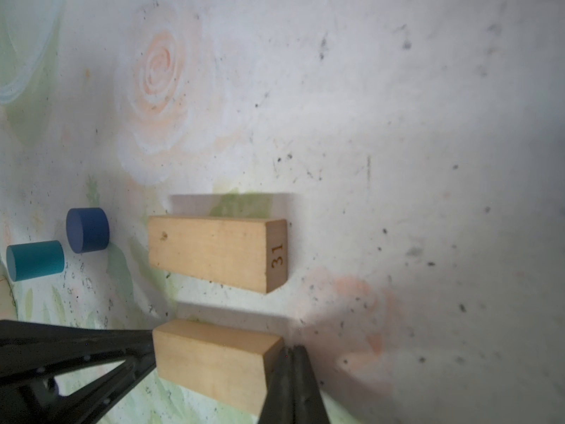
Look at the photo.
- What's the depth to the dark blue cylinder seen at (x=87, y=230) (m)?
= 0.167
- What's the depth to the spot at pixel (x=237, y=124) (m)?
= 0.107
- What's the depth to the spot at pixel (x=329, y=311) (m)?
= 0.087
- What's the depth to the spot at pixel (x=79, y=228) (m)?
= 0.168
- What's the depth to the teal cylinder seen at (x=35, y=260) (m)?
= 0.214
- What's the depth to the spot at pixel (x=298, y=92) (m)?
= 0.090
